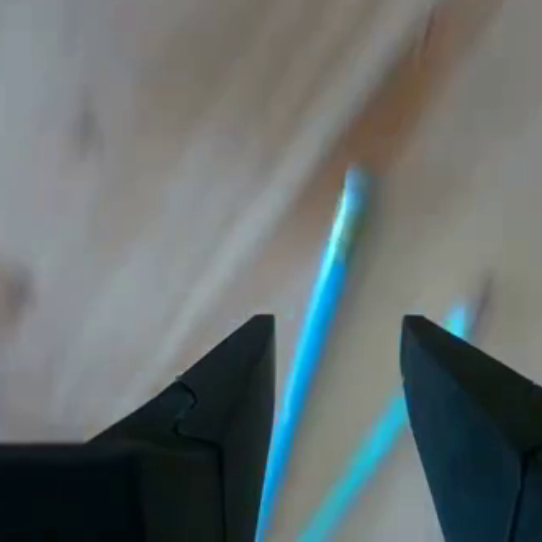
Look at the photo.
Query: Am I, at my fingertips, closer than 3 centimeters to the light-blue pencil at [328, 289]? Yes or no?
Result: no
